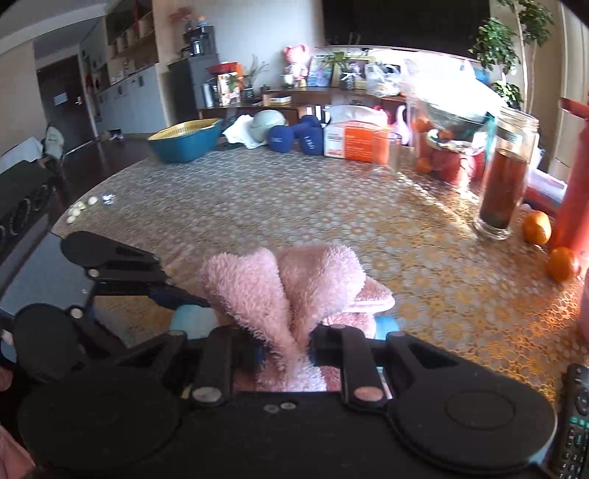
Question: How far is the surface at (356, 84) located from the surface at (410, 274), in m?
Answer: 1.842 metres

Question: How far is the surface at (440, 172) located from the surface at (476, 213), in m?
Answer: 0.138 metres

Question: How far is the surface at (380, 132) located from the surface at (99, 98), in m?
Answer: 5.232 metres

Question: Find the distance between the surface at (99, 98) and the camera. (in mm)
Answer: 3440 millimetres

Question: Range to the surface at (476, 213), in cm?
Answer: 33.2 centimetres

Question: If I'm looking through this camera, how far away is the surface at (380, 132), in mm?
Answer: 460 millimetres

